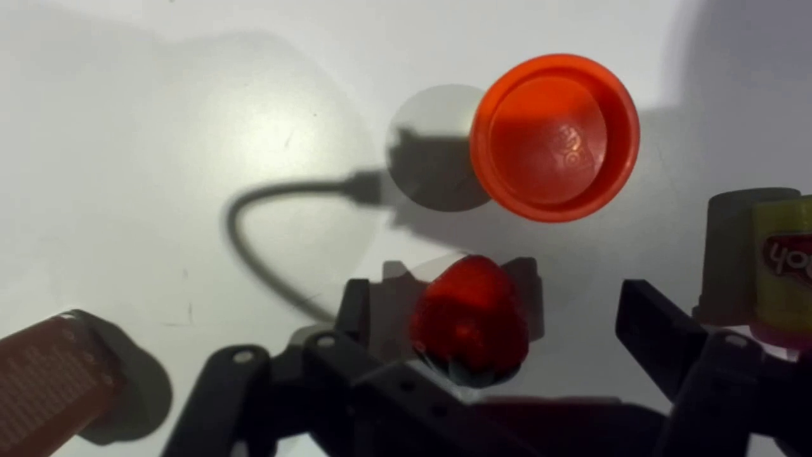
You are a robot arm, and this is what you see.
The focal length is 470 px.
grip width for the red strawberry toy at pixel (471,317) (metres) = 0.045
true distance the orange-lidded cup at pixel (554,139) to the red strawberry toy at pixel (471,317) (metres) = 0.067
